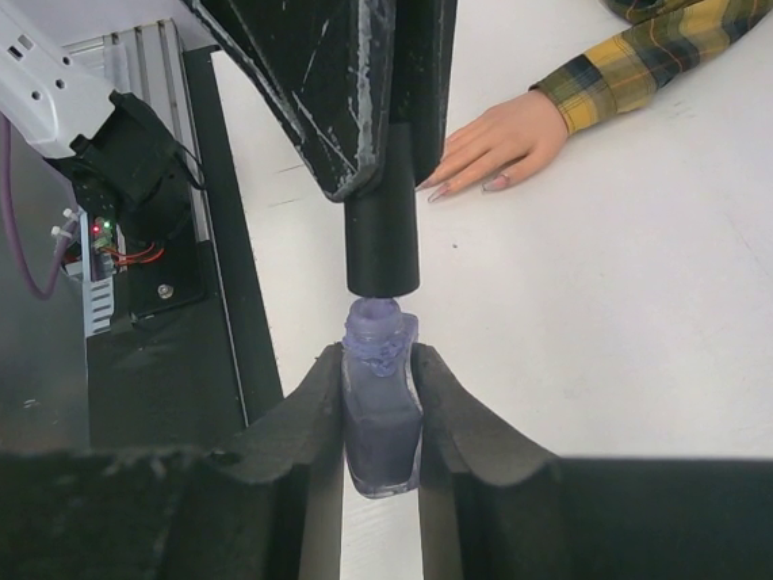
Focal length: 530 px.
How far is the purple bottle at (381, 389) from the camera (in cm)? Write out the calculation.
Actual span ≈ 4.6 cm
Edges: (377, 299), (387, 496)
Span in pixels = √((387 - 377)² + (496 - 299)²) = 197 px
Depth = focal length × actual span / span in pixels = 530 × 4.6 / 197 = 12.4 cm
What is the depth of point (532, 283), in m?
0.480
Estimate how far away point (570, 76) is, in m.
0.523
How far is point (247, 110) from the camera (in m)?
0.598
